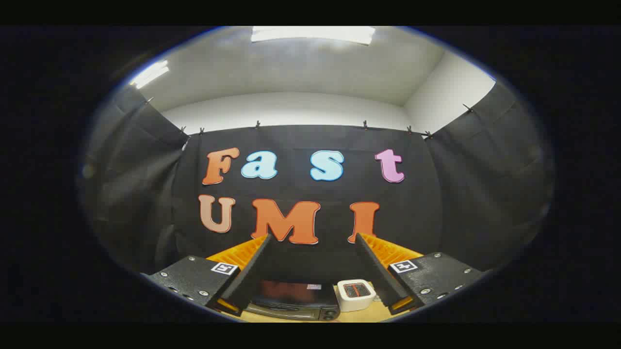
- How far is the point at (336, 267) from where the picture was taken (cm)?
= 59.1
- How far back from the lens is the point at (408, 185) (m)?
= 0.711
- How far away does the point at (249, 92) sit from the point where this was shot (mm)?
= 1713
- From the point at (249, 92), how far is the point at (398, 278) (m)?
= 2.383
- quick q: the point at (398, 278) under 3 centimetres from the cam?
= No.
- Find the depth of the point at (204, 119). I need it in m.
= 1.582
